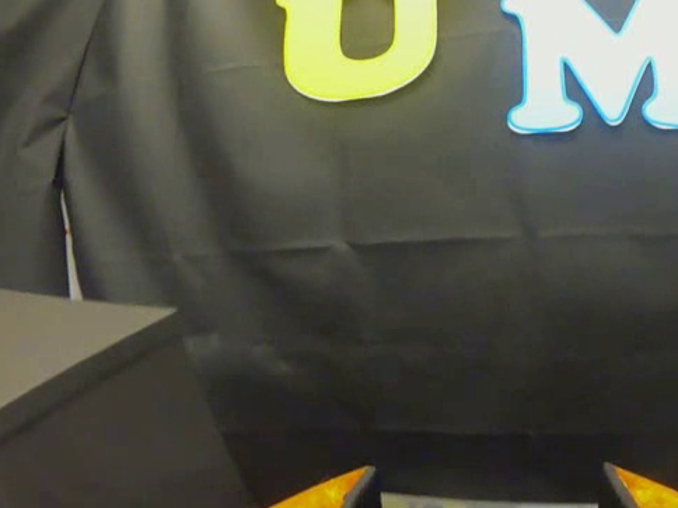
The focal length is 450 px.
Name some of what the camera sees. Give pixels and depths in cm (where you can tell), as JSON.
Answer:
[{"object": "black cloth wall", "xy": [502, 307], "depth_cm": 54.1}, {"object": "grey box-like block", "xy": [10, 389]}]

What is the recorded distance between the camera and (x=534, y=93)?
1.568 feet

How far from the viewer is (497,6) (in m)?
0.480

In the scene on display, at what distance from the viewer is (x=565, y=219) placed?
48.5 cm

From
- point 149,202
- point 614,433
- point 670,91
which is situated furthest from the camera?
point 149,202

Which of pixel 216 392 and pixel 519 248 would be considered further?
pixel 216 392

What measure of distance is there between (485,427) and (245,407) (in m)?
0.399

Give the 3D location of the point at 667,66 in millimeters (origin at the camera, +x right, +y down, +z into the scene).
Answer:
(359, -274, 386)

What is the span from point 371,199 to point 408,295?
0.155 m

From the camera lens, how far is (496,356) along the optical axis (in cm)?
55.4

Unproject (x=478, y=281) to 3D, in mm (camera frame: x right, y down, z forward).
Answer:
(175, 40, 549)

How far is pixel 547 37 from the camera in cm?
45.6

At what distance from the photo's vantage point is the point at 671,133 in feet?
1.322

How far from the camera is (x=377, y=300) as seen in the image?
61.5 cm

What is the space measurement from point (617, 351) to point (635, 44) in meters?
0.456

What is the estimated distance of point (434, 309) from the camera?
58.2cm

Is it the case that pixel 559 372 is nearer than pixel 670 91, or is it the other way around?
pixel 670 91

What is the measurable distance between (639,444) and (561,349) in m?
0.214
